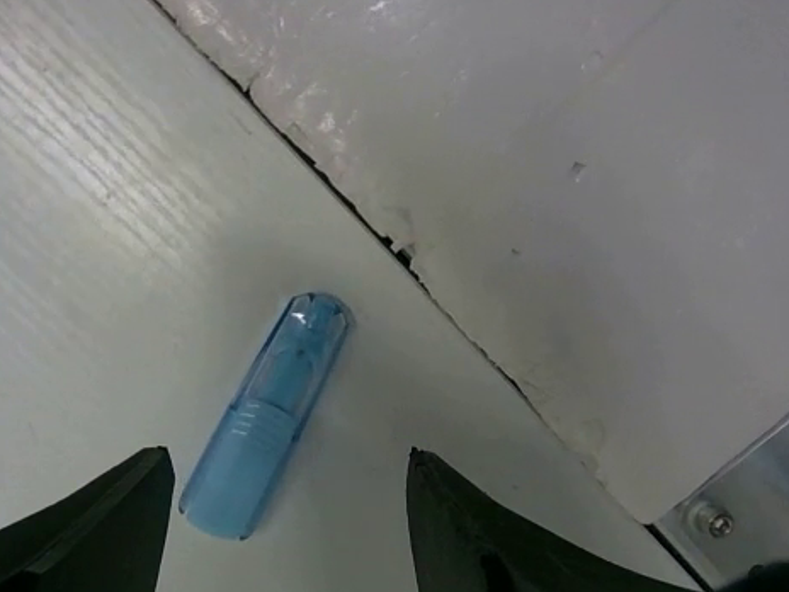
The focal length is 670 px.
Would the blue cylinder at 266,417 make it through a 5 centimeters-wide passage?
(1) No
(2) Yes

2

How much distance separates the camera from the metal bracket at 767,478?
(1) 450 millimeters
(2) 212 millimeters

2

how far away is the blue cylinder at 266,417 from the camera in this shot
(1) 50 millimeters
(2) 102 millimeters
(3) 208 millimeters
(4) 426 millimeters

3

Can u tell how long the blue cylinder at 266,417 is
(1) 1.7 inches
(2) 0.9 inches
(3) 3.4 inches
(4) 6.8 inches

3

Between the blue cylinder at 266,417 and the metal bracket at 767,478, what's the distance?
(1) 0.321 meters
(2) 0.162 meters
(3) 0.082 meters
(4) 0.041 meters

2

